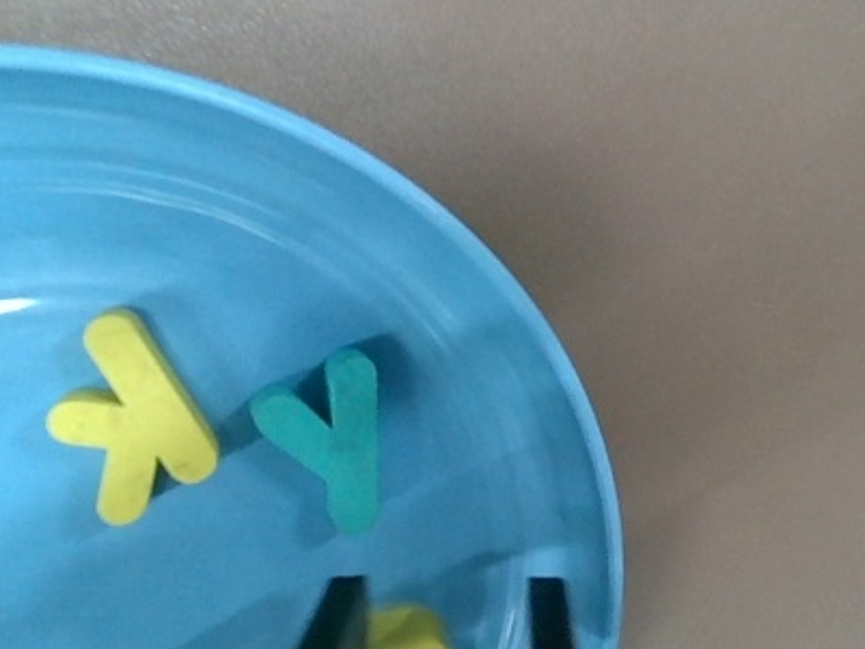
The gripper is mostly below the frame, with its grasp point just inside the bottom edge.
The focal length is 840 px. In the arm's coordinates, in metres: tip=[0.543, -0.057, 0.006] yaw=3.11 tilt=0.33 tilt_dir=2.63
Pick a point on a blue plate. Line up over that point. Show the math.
Blue plate: pixel (1, 192)
Spot straight below the gripper: (439, 608)
Offset right in the picture ≈ -0.068 m
Offset up in the picture ≈ 0.087 m
Picture right, in the arm's axes = (cos(yaw), sin(yaw)) = (cos(3.11), sin(3.11)) = (-1.000, 0.032)
Picture up, in the arm's axes = (-sin(yaw), cos(yaw)) = (-0.032, -1.000)
Move = offset right × picture right + offset up × picture up = -0.068 × (-1.000, 0.032) + 0.087 × (-0.032, -1.000) = (0.065, -0.089) m
Target = tip + move = (0.543, -0.057) + (0.065, -0.089) = (0.608, -0.146) m
Distance to move = √(0.065² + (-0.089)²) = 0.110 m
Lined up already (within 0.02 m)? 0.110 ≥ 0.02, so no
